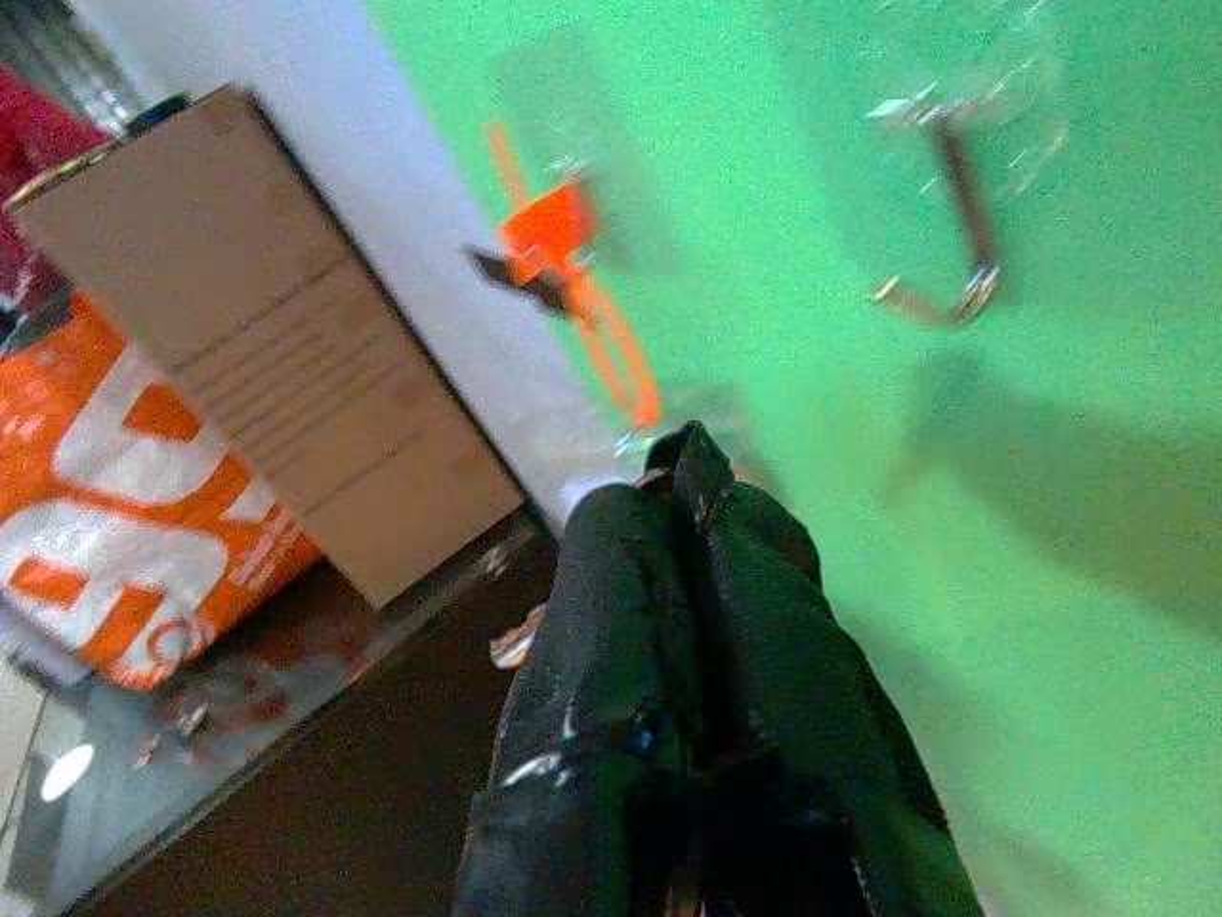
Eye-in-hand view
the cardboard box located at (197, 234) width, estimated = 6.3 in
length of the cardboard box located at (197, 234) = 15.1 in
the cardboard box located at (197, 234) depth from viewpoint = 20.6 in
